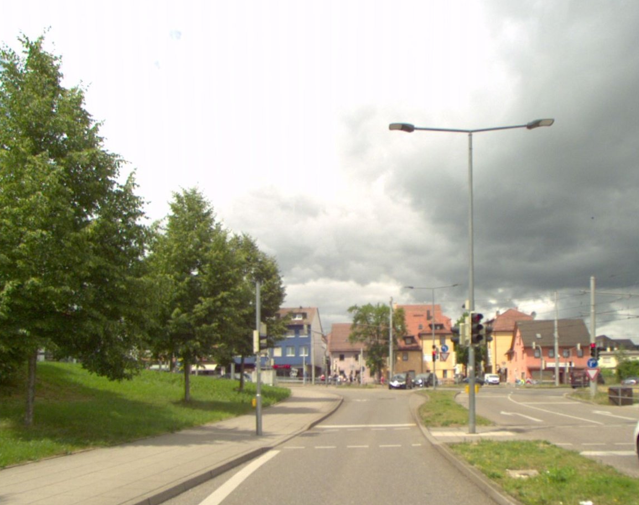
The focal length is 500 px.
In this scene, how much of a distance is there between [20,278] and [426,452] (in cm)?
956

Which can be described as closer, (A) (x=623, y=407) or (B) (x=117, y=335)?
(B) (x=117, y=335)

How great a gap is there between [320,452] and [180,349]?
467 inches

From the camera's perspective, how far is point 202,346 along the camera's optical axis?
1962cm

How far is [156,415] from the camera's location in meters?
16.4

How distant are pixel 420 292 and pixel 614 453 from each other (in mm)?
28913

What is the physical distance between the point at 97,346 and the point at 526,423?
14.8 m

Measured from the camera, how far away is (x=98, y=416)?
14.8 meters

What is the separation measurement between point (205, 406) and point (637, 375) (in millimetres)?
78679

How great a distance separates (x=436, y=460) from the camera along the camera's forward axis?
31.6 ft

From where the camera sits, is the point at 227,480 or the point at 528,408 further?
the point at 528,408

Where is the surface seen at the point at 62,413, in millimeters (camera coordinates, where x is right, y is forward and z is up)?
(-7717, 14758, -4812)

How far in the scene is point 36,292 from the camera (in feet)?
34.3

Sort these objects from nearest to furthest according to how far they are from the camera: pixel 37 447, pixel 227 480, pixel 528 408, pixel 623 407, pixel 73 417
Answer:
pixel 227 480 < pixel 37 447 < pixel 73 417 < pixel 623 407 < pixel 528 408

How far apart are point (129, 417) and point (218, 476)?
861cm

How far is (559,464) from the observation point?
820cm

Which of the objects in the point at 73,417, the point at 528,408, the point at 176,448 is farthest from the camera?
the point at 528,408

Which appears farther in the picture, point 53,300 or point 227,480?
point 53,300

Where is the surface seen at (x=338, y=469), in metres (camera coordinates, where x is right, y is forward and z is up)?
(0.38, 9.37, -4.28)

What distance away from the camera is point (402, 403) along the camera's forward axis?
2984 centimetres

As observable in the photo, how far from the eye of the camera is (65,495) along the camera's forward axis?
6408 mm

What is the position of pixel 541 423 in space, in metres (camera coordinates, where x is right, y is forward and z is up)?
(8.29, 17.46, -6.22)

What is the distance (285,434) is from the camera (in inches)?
565
